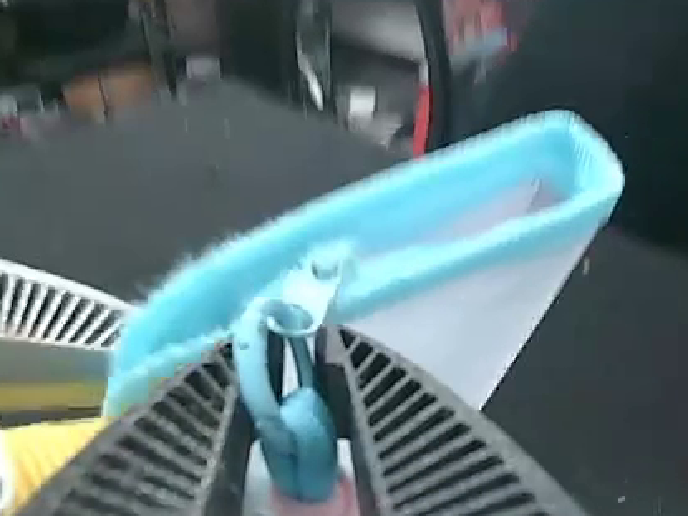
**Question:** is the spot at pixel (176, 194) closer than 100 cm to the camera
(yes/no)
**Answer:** yes

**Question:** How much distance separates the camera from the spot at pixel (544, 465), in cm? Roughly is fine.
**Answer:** Depth: 35 cm.

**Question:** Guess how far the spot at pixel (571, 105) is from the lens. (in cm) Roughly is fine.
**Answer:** It's about 84 cm away.

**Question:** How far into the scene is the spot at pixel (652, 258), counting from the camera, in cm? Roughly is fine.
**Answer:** The depth is 48 cm.

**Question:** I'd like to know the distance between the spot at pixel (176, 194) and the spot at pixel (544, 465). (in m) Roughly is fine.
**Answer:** It comes to 0.34 m.

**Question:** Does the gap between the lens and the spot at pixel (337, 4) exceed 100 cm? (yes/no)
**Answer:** yes

